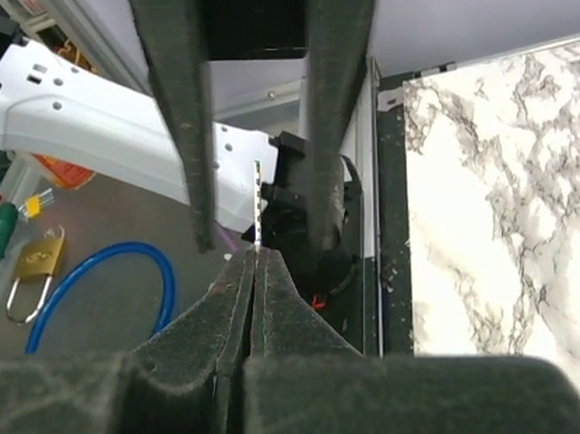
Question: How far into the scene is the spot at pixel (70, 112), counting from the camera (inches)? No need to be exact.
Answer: 13in

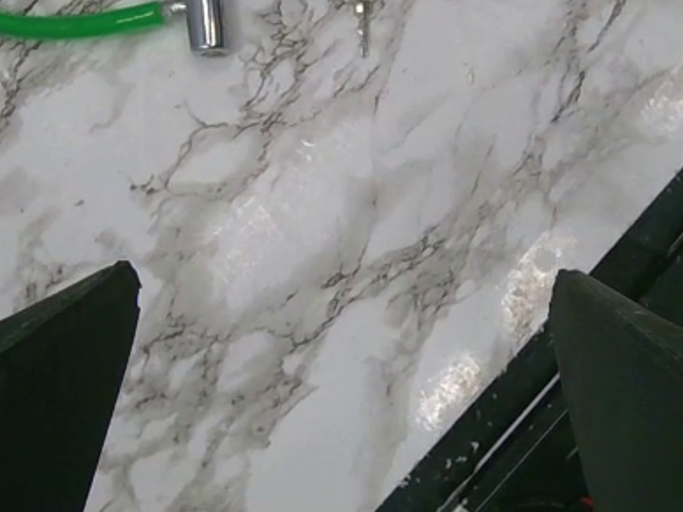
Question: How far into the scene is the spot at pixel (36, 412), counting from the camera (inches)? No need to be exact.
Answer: 4in

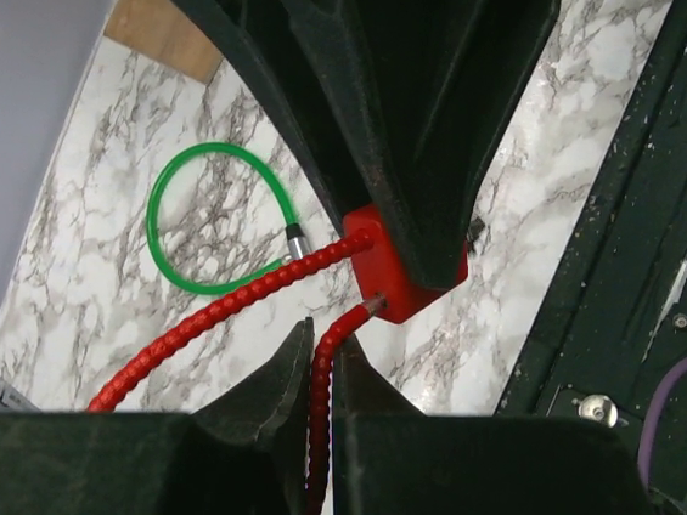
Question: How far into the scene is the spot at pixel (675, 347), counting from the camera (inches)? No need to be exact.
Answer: 15in

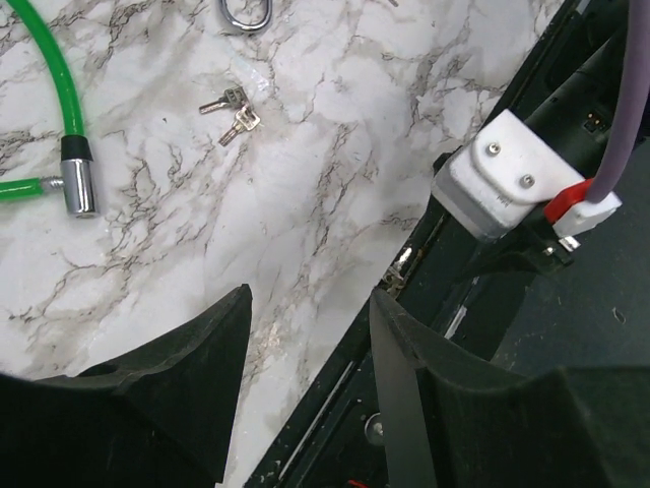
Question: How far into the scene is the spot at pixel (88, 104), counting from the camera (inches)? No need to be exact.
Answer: 12in

